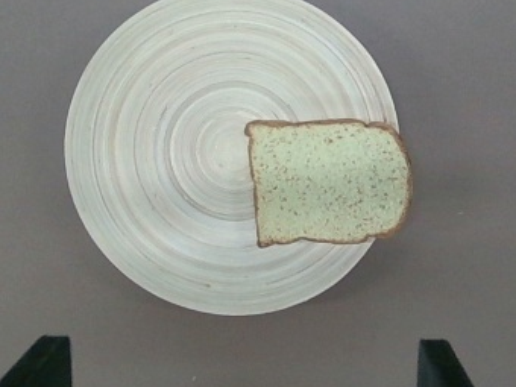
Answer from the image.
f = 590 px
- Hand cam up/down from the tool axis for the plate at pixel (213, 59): Up
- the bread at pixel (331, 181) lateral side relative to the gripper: Right
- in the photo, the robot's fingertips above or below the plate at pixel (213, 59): Below
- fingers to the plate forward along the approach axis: 38 centimeters
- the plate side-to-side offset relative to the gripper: Left 5 centimeters
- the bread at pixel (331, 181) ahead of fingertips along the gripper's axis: 36 centimeters
